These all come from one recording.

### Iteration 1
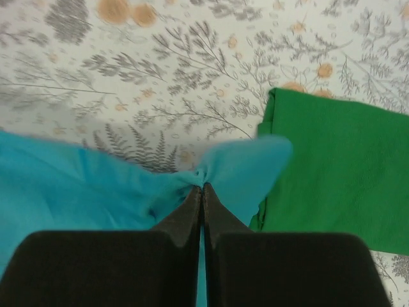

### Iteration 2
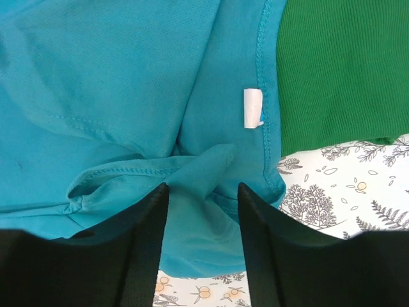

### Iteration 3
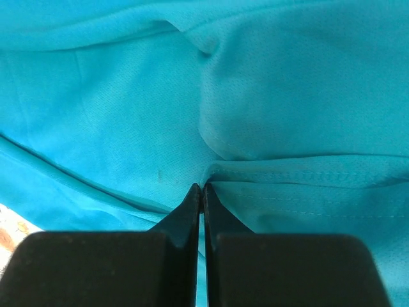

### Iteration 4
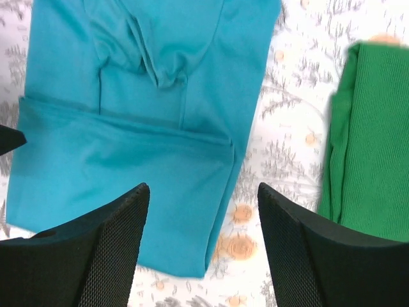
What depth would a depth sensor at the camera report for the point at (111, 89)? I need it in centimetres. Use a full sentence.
The point at (111, 89) appears at a camera distance of 27.2 cm.
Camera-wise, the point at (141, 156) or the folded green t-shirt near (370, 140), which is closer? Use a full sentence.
Comparing the point at (141, 156) and the folded green t-shirt near (370, 140), the smaller distance from the camera belongs to the folded green t-shirt near (370, 140).
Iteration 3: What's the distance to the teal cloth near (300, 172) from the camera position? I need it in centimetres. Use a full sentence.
From where the picture was taken, the teal cloth near (300, 172) is about 12.3 cm away.
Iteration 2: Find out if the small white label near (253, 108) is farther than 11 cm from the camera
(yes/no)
yes
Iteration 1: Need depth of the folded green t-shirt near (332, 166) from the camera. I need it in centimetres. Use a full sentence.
The camera sees the folded green t-shirt near (332, 166) at a depth of 32.1 cm.
